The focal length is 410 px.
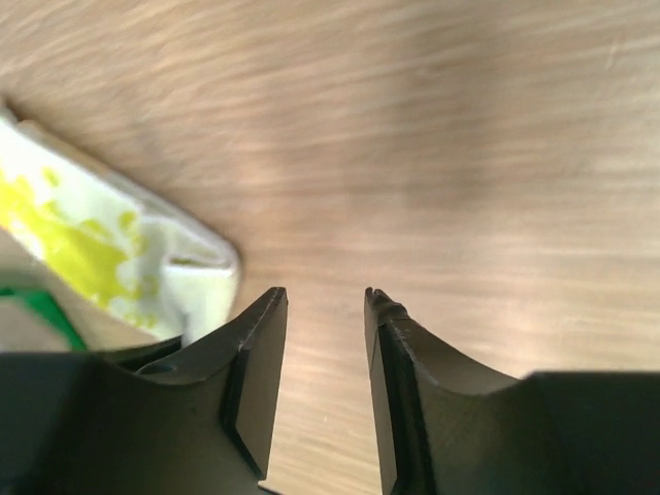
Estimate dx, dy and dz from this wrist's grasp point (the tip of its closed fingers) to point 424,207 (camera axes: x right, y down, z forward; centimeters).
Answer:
(4.3, -3.5, 2.4)

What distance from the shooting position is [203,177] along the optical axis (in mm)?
225

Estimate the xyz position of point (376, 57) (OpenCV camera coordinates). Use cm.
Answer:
(1.7, -7.1, 15.1)

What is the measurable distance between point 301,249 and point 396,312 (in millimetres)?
113

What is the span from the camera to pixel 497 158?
150 millimetres

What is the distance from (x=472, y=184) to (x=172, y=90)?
15.3 centimetres

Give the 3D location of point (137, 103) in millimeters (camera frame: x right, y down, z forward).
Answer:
(-106, -78, 218)

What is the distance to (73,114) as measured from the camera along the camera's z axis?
0.248 metres

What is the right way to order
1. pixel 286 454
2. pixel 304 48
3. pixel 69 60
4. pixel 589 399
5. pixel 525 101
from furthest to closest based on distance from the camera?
pixel 286 454 → pixel 69 60 → pixel 304 48 → pixel 525 101 → pixel 589 399

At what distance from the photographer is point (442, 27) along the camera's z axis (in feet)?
0.446

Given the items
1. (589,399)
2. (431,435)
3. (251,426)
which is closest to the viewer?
(589,399)

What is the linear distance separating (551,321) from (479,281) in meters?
0.034

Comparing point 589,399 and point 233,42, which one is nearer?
point 589,399

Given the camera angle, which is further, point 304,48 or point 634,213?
point 304,48

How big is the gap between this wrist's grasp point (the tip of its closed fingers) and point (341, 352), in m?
0.109

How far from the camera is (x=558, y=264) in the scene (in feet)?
0.523

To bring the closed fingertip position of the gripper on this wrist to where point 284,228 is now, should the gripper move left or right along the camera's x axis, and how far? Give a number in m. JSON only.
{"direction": "left", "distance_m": 0.023}

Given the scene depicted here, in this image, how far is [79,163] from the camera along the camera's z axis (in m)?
0.256

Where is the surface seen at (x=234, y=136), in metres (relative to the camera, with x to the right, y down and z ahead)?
(-0.048, -0.055, 0.200)

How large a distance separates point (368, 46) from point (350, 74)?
0.013 metres

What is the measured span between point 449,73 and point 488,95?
16mm

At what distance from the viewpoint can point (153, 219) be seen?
24.9cm

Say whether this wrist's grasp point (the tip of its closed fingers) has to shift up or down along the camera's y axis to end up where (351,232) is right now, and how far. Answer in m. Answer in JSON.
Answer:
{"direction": "up", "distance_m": 0.025}

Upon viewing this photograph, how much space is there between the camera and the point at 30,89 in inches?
10.00

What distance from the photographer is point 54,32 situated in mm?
219

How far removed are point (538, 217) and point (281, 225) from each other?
0.124 metres

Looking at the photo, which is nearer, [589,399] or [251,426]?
[589,399]
